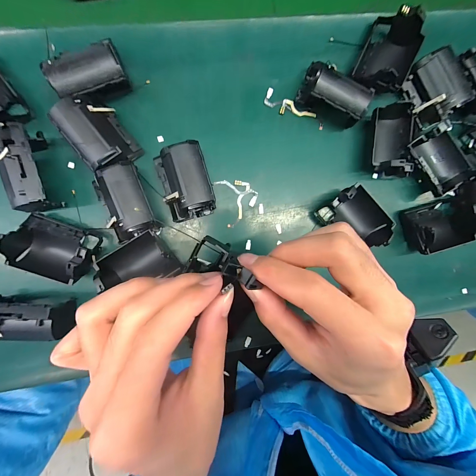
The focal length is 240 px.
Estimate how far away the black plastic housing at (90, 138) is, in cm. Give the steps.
Opposite edges: (67, 97), (115, 162)
True span ≈ 7.9 cm
Apparent span = √((115 − 67)² + (162 − 97)²) = 81 px
Depth = focal length × true span ÷ apparent span = 240 × 7.9 ÷ 81 = 23.4 cm
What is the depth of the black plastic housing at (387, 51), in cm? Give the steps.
Opposite edges: (416, 6), (377, 93)
True span ≈ 10.4 cm
Apparent span = √((416 − 377)² + (93 − 6)²) = 95 px
Depth = focal length × true span ÷ apparent span = 240 × 10.4 ÷ 95 = 26.3 cm
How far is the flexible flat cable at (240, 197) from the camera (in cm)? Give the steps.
Opposite edges: (215, 181), (240, 219)
True span ≈ 5.2 cm
Apparent span = √((240 − 215)² + (219 − 181)²) = 45 px
Depth = focal length × true span ÷ apparent span = 240 × 5.2 ÷ 45 = 27.7 cm
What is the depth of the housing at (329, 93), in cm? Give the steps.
Opposite edges: (301, 82), (367, 109)
True span ≈ 7.5 cm
Apparent span = √((367 − 301)² + (109 − 82)²) = 71 px
Depth = focal length × true span ÷ apparent span = 240 × 7.5 ÷ 71 = 25.4 cm
